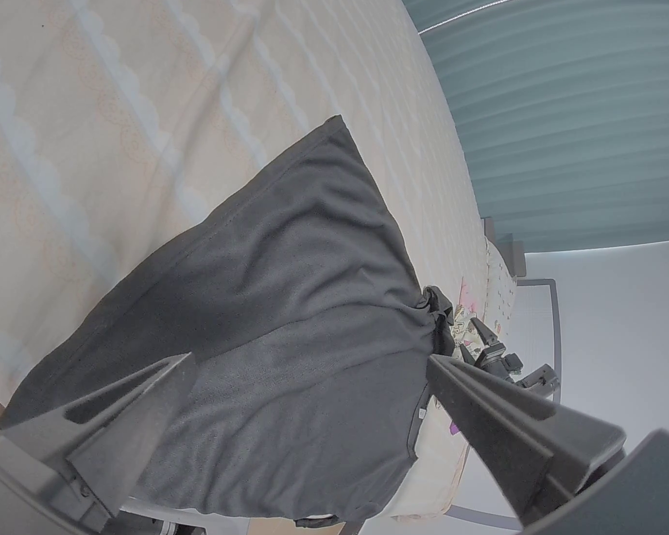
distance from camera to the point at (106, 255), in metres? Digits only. 0.108
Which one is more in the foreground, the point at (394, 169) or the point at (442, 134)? point at (394, 169)
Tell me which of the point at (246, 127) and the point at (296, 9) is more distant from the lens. point at (296, 9)
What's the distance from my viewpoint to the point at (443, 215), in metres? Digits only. 0.645
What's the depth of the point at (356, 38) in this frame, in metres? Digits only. 0.337
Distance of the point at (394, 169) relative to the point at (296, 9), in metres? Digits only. 0.285
